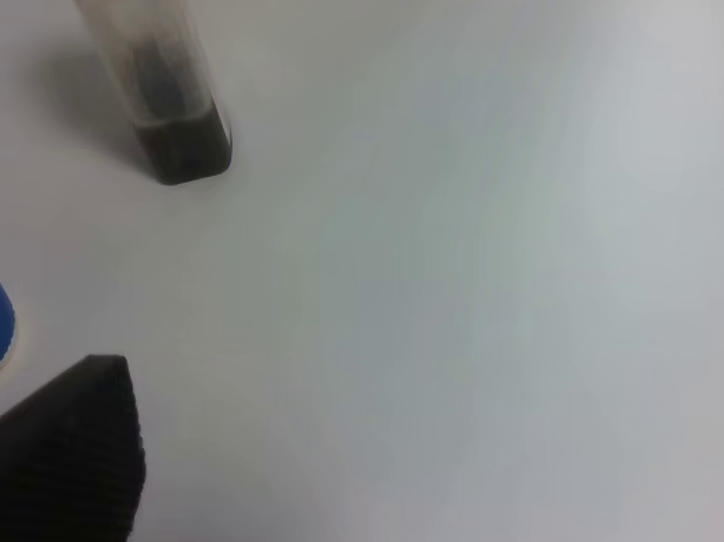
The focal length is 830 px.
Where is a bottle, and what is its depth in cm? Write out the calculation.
Location: (140, 29)
Edge pixels: (94, 41), (187, 10)
Span in the image = √((187 - 94)² + (41 - 10)²) = 98 px
Real span ≈ 4.0 cm
Distance = focal length · real span / span in the image = 830 · 4.0 / 98 = 33.9 cm
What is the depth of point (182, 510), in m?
0.34
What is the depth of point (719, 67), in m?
0.49
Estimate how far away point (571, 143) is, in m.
0.45
